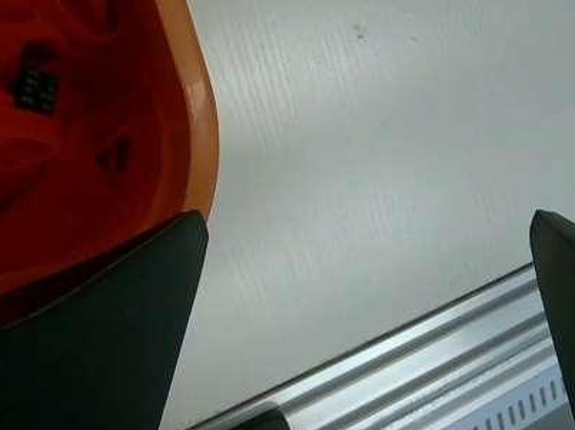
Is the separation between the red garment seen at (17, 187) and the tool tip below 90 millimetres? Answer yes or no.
No.

